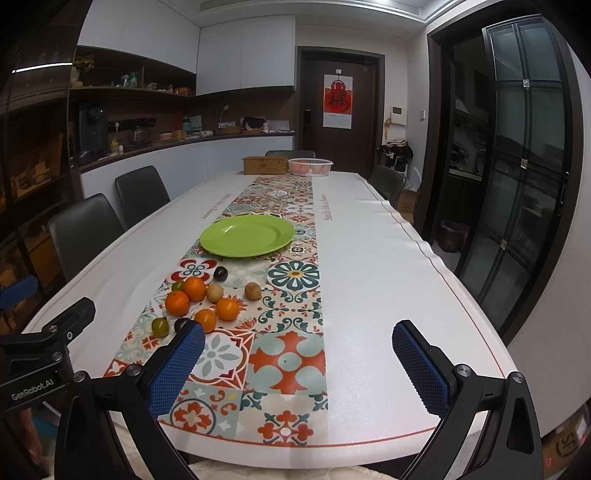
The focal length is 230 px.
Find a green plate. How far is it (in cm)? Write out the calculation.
Pixel: (245, 235)
Endpoints: (199, 241), (293, 230)
Apparent span = √((293 - 199)² + (241 - 230)²) = 95 px
Real span ≈ 21.6 cm
Depth = focal length · real span / apparent span = 230 · 21.6 / 95 = 52.3 cm
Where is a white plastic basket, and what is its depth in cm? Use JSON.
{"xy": [302, 167], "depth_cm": 120.6}
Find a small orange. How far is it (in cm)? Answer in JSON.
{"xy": [177, 300], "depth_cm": 29.4}
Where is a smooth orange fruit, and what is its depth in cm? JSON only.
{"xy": [206, 315], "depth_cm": 27.8}
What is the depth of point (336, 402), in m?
0.204
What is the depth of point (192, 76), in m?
1.626
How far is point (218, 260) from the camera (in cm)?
44.1
